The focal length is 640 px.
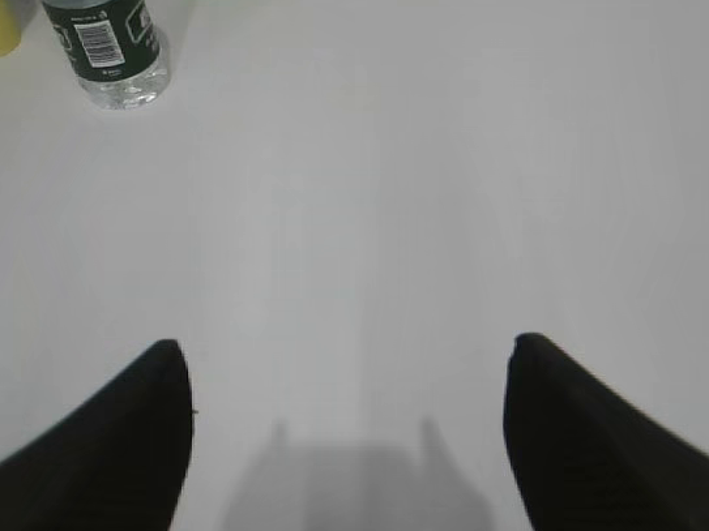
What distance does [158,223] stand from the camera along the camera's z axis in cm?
34.2

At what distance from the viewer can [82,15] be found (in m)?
0.335

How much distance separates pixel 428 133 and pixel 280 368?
167 mm

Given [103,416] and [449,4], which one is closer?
[103,416]

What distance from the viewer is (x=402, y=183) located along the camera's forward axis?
348 mm

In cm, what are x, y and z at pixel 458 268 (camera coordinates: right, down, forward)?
(5.1, 0.1, 31.2)

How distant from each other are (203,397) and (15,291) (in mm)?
120

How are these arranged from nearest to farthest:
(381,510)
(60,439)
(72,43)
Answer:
1. (60,439)
2. (381,510)
3. (72,43)

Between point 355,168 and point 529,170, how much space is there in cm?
9.5

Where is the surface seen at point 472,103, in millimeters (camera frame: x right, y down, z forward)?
(71, -97, 383)

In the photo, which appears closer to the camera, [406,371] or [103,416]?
[103,416]

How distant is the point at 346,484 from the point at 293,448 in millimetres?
27

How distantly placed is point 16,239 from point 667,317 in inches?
12.81

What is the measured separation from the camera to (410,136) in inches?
14.55

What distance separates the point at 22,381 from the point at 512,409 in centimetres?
25.0

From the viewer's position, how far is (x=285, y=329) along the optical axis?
29.8 cm

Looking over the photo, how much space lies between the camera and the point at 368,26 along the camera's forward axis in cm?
43.7

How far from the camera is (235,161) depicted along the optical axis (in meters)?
0.367

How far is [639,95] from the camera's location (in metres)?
0.376

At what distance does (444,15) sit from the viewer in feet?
1.442

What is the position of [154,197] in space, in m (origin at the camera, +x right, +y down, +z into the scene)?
(-0.110, -0.037, 0.354)

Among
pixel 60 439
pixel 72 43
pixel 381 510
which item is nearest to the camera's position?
pixel 60 439

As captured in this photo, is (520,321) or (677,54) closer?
(520,321)
